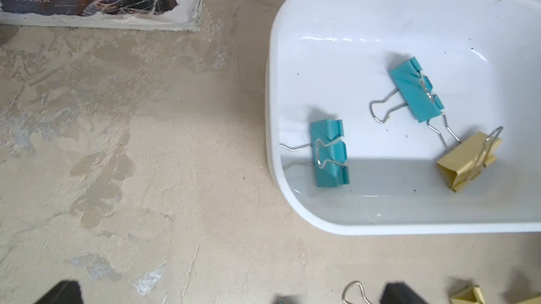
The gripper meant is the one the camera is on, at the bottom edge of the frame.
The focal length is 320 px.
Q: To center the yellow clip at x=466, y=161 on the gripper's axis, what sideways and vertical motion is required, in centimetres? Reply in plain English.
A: The in-plane displacement from the gripper axis to the yellow clip at x=466, y=161 amounts to 19.3 centimetres to the right and 5.9 centimetres down.
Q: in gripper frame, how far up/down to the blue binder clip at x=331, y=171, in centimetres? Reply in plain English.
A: In the end effector's frame, the vertical correction needed to align with the blue binder clip at x=331, y=171 is 5.7 centimetres down.
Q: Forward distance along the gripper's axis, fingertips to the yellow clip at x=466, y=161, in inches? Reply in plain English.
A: The fingertips would draw level with the yellow clip at x=466, y=161 after a forward move of 6.1 inches.
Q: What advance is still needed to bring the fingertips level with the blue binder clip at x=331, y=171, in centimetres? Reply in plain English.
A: The forward offset of the blue binder clip at x=331, y=171 from the gripper's fingertips along the gripper's pointing direction is 14.1 centimetres.
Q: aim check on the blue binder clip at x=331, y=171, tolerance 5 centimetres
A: No
